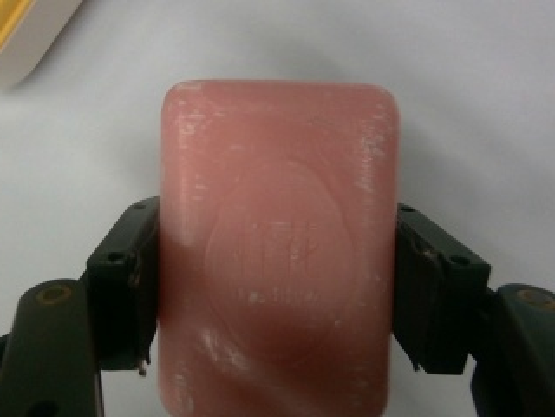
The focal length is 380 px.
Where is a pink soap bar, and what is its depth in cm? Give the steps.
Location: (278, 252)
Opposite edges: (161, 247), (395, 250)
Size in pixels = sqrt((395 - 161)^2 + (250 - 247)^2) = 234 px
Real size ≈ 4.5 cm
Depth = focal length * real size / size in pixels = 380 * 4.5 / 234 = 7.3 cm
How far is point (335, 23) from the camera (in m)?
0.135
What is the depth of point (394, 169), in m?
0.070
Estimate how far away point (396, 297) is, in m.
0.076
